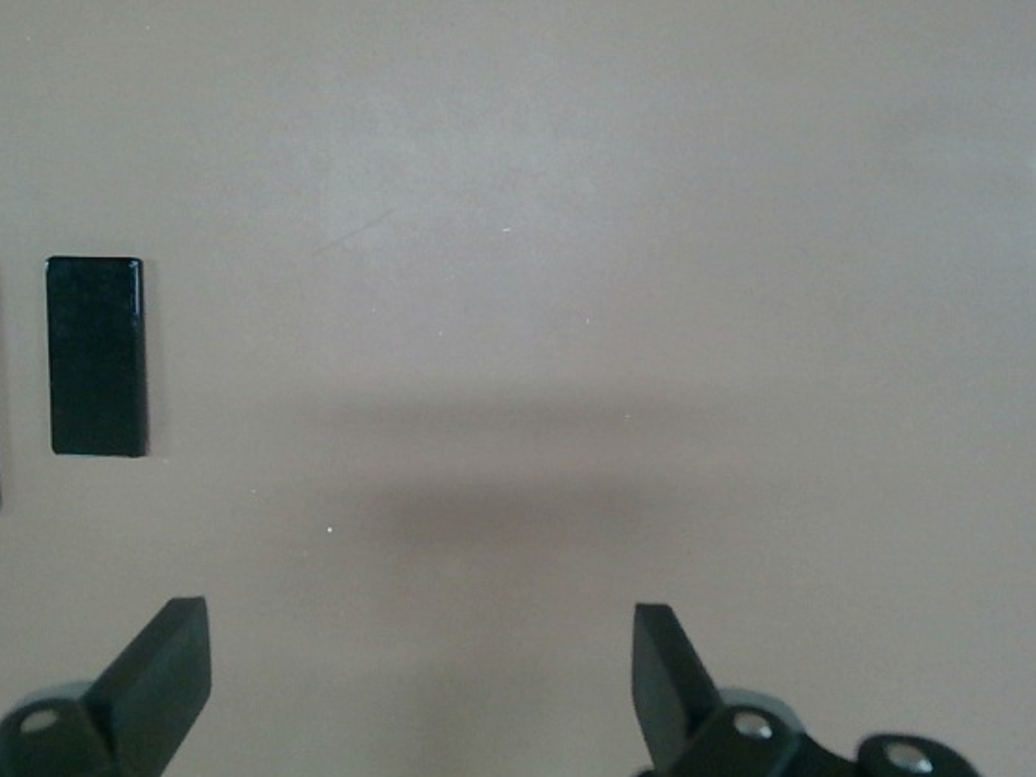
The breadth of the black phone at 92,293 is about 7.5 cm.
The longest side of the black phone at 92,293 is approximately 15.6 cm.
